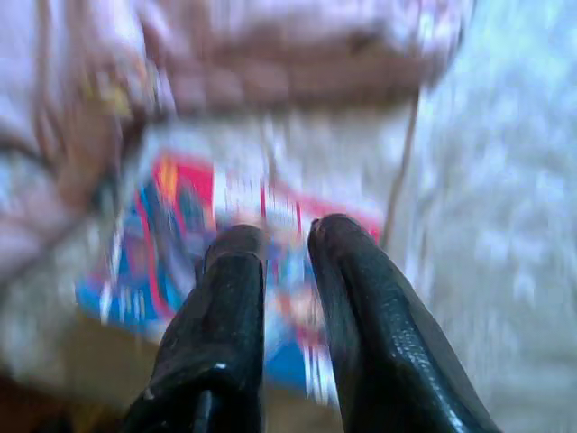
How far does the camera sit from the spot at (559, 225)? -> 33.4 centimetres
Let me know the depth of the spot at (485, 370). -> 29.3 centimetres
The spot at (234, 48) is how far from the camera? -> 35.0 centimetres
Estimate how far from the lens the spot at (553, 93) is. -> 38.6 centimetres
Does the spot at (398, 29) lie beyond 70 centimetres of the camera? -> no
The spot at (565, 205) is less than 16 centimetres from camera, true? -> no
